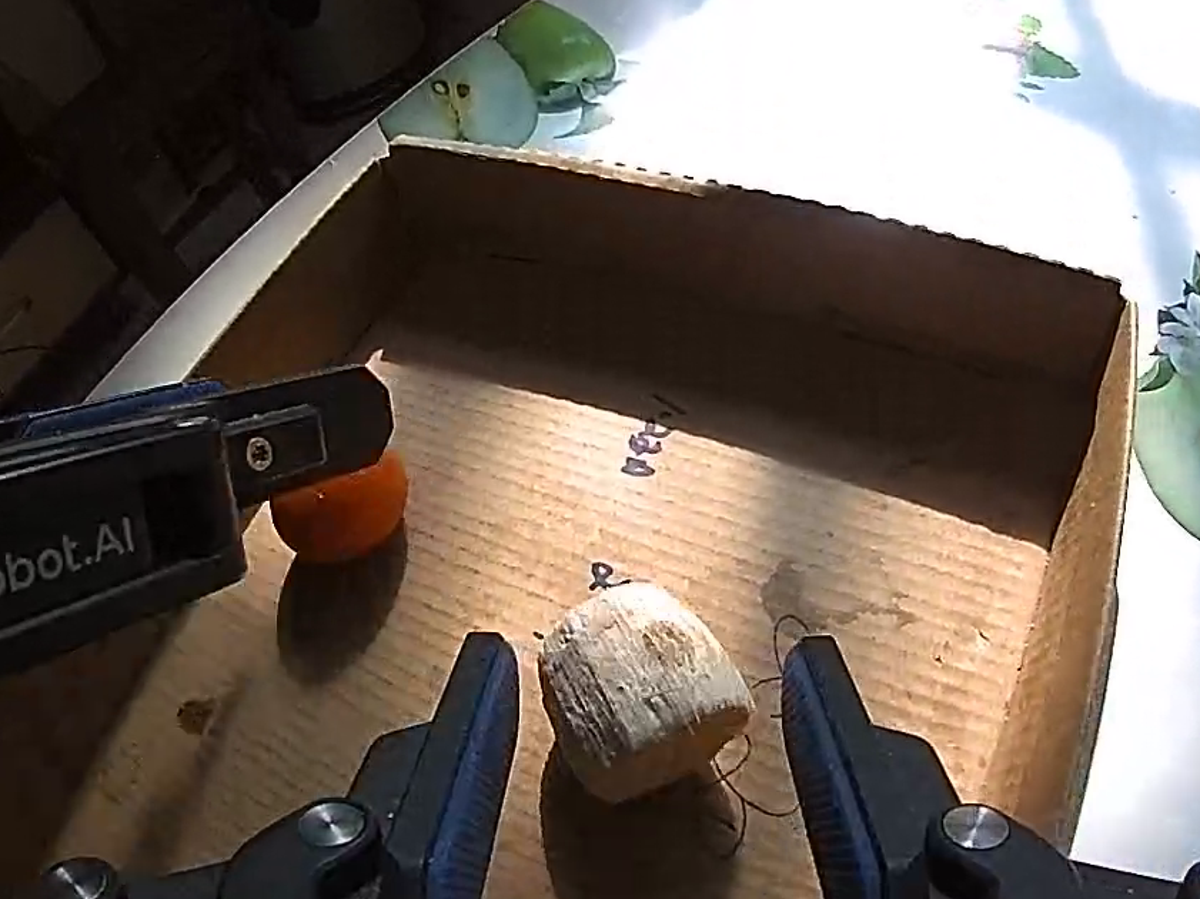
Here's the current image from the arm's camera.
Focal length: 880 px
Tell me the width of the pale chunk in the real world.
3.5 centimeters
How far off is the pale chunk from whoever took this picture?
13.4 centimeters
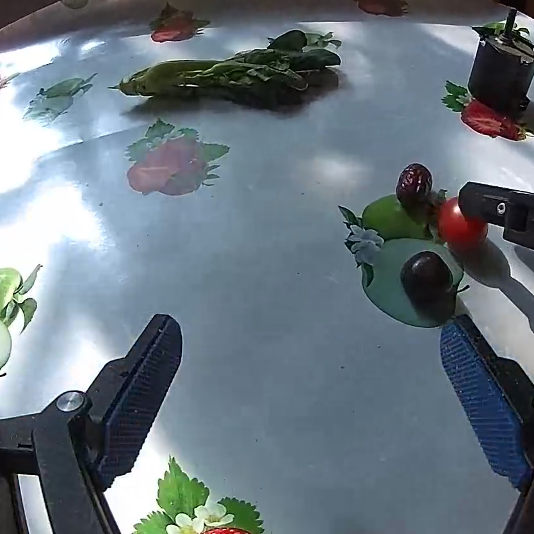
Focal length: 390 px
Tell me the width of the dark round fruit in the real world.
2.5 centimeters
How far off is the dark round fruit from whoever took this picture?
18.6 centimeters
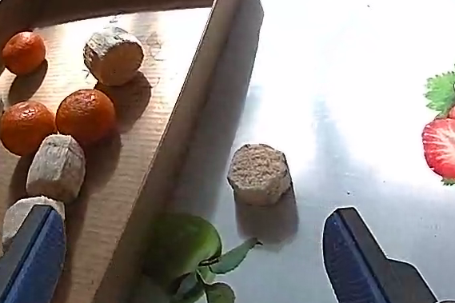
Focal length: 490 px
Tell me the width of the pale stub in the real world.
2.7 centimeters
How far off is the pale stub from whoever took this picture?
20.5 centimeters
